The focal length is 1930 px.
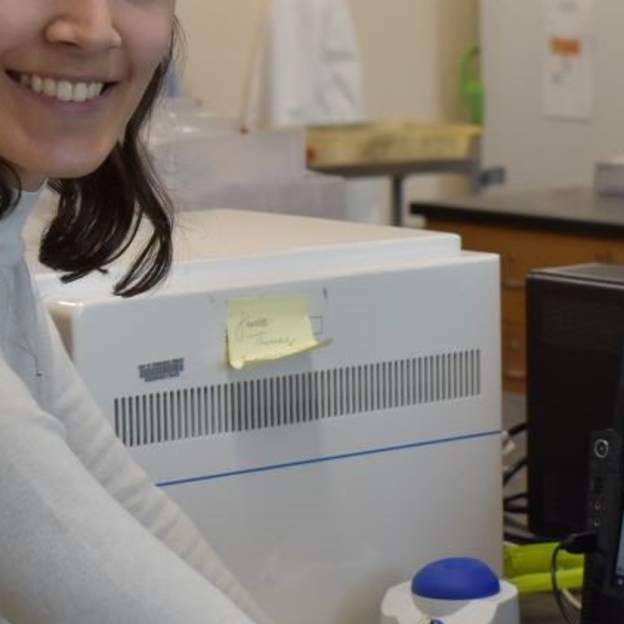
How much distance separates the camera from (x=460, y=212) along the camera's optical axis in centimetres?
465

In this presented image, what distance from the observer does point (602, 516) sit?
4.80 feet

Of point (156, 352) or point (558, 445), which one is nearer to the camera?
point (156, 352)

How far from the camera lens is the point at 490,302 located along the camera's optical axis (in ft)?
5.68

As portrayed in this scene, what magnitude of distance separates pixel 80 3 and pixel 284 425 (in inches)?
22.1

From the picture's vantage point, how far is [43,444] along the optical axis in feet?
3.31

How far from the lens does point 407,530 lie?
1.68m

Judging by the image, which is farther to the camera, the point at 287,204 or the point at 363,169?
the point at 363,169

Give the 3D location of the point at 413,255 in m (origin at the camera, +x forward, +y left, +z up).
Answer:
(1.70, -0.09, 0.05)

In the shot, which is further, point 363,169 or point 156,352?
point 363,169

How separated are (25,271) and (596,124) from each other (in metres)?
4.69

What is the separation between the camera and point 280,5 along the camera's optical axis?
18.3 feet

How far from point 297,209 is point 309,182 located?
0.13 ft

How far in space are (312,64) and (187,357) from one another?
13.7 feet

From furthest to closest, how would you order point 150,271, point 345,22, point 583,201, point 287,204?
point 345,22, point 583,201, point 287,204, point 150,271

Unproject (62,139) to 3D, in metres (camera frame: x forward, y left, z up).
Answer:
(1.16, 0.15, 0.10)

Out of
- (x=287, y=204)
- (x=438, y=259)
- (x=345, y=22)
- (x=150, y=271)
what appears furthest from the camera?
(x=345, y=22)

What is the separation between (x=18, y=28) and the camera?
1109 mm

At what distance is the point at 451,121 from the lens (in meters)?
6.33

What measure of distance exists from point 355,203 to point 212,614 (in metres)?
4.61

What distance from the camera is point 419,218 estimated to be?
220 inches

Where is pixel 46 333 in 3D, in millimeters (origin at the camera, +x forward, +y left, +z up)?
(1350, 186, -15)

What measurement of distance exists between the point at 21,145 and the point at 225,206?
1.21 metres
